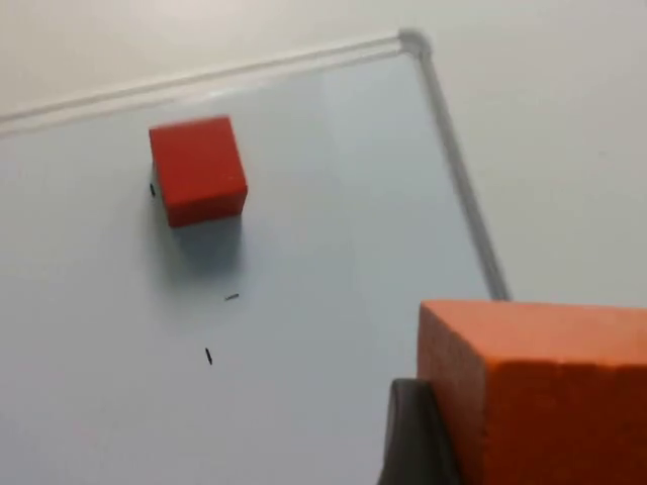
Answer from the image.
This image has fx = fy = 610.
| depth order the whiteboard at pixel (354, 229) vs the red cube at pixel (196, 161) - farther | The whiteboard. |
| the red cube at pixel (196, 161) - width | 5.0 cm. |
